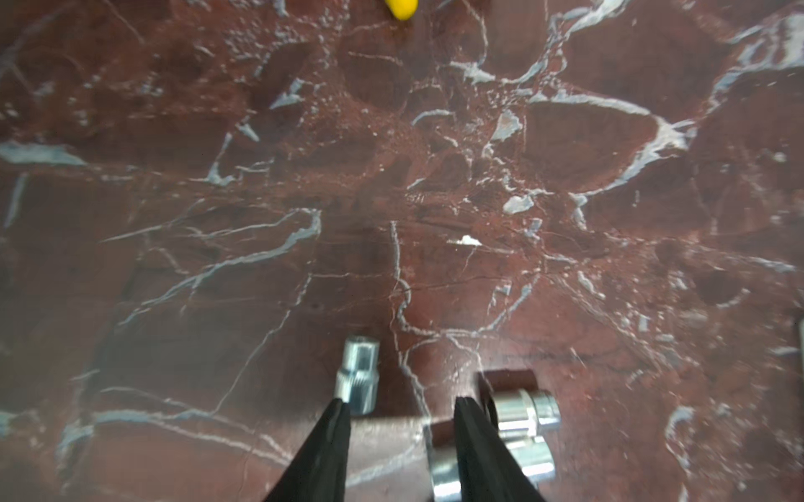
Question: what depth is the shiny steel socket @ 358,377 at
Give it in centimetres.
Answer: 10.6cm

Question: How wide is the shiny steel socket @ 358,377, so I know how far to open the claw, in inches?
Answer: 0.6in

